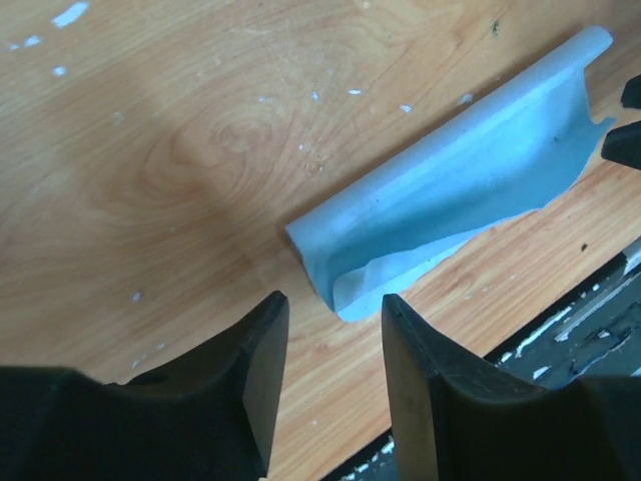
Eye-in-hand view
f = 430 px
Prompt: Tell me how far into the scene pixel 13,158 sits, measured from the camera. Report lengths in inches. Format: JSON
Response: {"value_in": 4.4}

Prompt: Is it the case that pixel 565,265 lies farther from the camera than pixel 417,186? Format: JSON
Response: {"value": true}

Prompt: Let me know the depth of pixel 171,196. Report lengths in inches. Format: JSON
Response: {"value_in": 5.1}

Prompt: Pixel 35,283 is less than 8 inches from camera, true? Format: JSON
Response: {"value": true}

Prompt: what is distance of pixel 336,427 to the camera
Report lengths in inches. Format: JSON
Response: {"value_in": 8.0}

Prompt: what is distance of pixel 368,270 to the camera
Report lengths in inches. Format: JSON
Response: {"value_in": 6.5}

